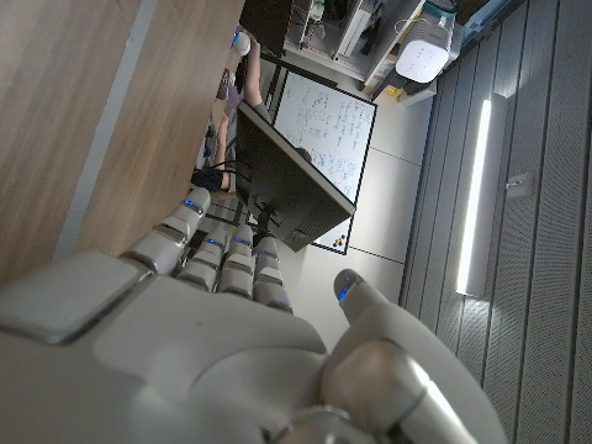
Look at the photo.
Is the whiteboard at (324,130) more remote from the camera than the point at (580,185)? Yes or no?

Yes

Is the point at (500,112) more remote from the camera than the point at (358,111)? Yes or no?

No

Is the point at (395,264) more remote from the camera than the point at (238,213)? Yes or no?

Yes

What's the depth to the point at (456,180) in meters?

Somewhere near 2.14 meters.

